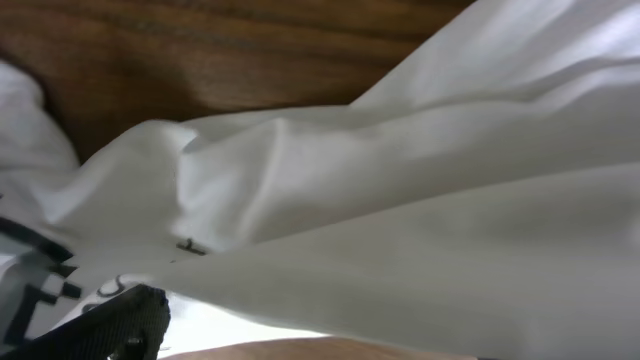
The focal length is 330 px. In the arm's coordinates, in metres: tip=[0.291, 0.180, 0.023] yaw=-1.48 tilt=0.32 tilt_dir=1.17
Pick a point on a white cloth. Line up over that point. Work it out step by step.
White cloth: pixel (410, 219)
Going straight down, the gripper lands at: (334, 261)
Error right in the image ≈ 0.025 m
Error up in the image ≈ 0.016 m
Image right, in the arm's axes = (cos(yaw), sin(yaw)) = (cos(-1.48), sin(-1.48)) = (0.091, -0.996)
Image up, in the arm's axes = (-sin(yaw), cos(yaw)) = (0.996, 0.091)
Move = error right · image right + error up · image up = 0.025 · (0.091, -0.996) + 0.016 · (0.996, 0.091) = (0.018, -0.023) m
New position = tip + move = (0.291, 0.180) + (0.018, -0.023) = (0.309, 0.157) m
Distance to move = √(0.018² + (-0.023)²) = 0.029 m
Already lined up (within 0.02 m)? 0.029 ≥ 0.02, so no
